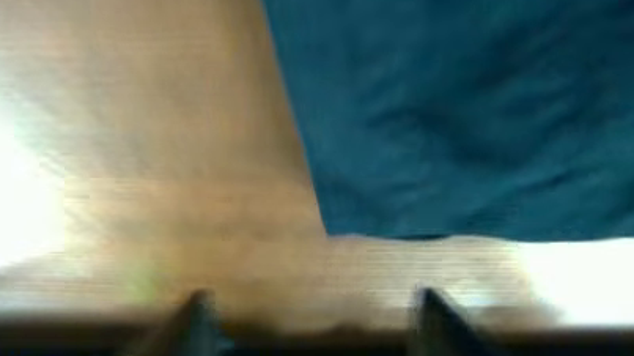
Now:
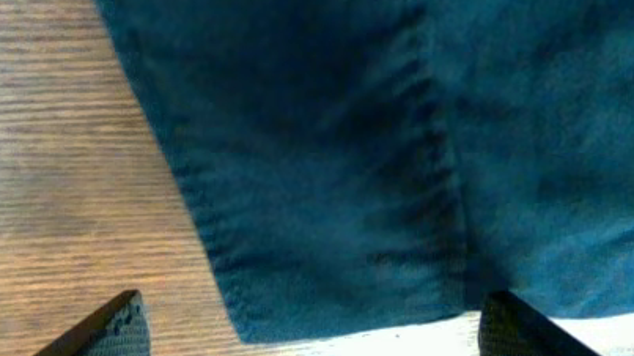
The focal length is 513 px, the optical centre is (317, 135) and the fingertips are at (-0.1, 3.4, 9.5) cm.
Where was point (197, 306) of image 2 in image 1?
[306, 231]
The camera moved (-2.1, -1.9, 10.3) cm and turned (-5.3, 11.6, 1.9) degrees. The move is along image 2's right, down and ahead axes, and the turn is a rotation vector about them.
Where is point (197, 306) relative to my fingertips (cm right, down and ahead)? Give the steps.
Match in image 1: (306, 231)
Lens distortion: small
With the camera's turn undone = (306, 231) rotated by (5.3, -11.6, -1.9) degrees = (203, 186)
Disparity in y = 186 − 306 = -120 px
Pixels from centre = 186 − 135 = 51 px
Depth = (focal length × move down − pixels from centre × move ahead) / disparity = (513 × (-1.9) − 51 × 10.3) / (-120) = (-974.7 − 525.3) / (-120) = -1500 / (-120) = 12.5 cm
Right of the camera = (x − centre x) × depth / focal length = (197 − 317) × 12.5 / 513 = -2.9 cm
Down from the camera = (y − centre y) × depth / focal length = (306 − 135) × 12.5 / 513 = 4.2 cm
Offset = (right, down, depth) − fingertips = (-2.9, 4.2, 12.5) − (-0.1, 3.4, 9.5) = (-2.8, 0.8, 3.0) cm
Is that point where the fingertips would close? no
